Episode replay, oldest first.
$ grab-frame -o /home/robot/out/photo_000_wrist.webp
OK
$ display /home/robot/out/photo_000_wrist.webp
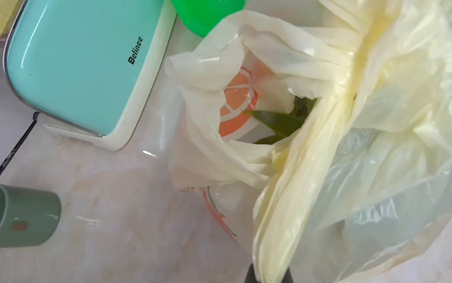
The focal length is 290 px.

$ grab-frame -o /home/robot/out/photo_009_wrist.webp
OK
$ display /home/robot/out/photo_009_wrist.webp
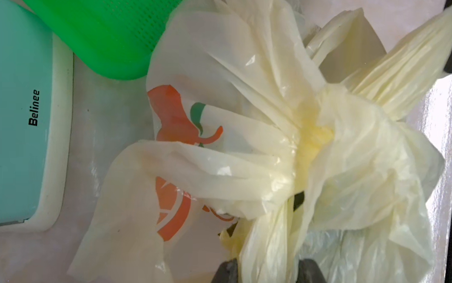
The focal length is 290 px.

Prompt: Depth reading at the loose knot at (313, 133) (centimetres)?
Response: approx. 9.1 centimeters

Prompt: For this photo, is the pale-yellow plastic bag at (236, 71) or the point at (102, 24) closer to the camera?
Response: the pale-yellow plastic bag at (236, 71)

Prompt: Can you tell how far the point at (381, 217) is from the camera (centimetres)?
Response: approx. 9.6 centimeters

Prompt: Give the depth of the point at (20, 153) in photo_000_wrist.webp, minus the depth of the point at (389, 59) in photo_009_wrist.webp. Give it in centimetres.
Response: 49.2 centimeters

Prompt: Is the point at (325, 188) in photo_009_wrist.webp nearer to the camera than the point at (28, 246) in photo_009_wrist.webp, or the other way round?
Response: the point at (325, 188) in photo_009_wrist.webp

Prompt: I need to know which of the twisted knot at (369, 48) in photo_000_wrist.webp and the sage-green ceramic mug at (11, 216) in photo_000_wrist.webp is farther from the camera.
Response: the sage-green ceramic mug

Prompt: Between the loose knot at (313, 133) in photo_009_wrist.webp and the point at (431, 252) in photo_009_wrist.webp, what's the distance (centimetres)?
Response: approx. 6.4 centimeters

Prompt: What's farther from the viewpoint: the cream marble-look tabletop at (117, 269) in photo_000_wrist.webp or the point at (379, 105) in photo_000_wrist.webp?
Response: the cream marble-look tabletop at (117, 269) in photo_000_wrist.webp

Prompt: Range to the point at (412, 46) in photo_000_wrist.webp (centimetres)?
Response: approx. 9.0 centimeters

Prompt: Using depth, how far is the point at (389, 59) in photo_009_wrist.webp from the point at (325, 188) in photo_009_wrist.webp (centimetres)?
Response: approx. 5.0 centimeters

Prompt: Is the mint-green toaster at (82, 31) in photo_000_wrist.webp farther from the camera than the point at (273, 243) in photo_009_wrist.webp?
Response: yes

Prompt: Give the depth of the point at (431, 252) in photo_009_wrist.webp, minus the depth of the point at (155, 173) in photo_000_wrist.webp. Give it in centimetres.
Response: -34.2 centimeters

